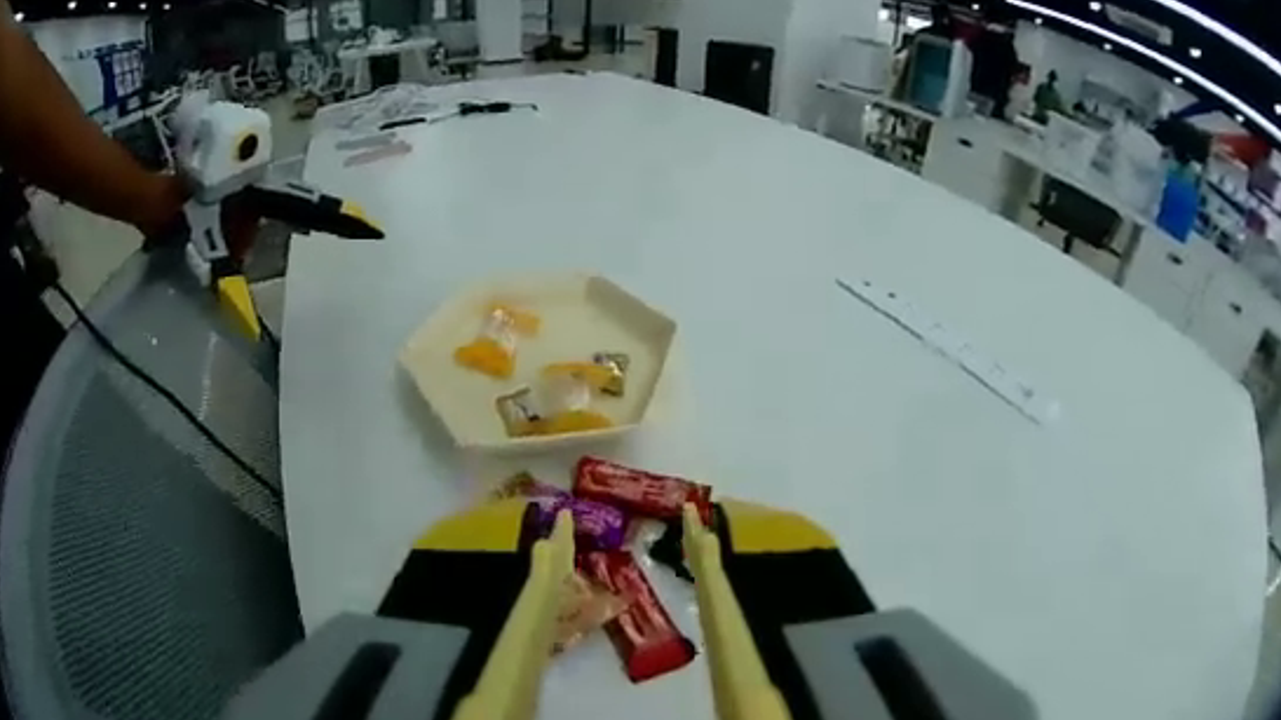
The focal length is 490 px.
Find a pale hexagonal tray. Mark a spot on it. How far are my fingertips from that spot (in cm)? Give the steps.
Where the fingertips would meet: at (669, 489), depth ≈ 12.8 cm
Pale hexagonal tray: at (587, 317), depth ≈ 44.4 cm
Ahead = object depth − fingertip depth = 44.4 − 12.8 = 31.6 cm
Right of the fingertips ≈ -4.8 cm
Down from the fingertips ≈ -2.9 cm
Total distance = √(ahead² + right² + down²) = √(31.6² + (-4.8)² + (-2.9)²) = 32.1 cm
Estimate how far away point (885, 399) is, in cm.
37.3
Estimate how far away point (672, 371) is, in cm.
39.9
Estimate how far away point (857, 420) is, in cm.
35.4
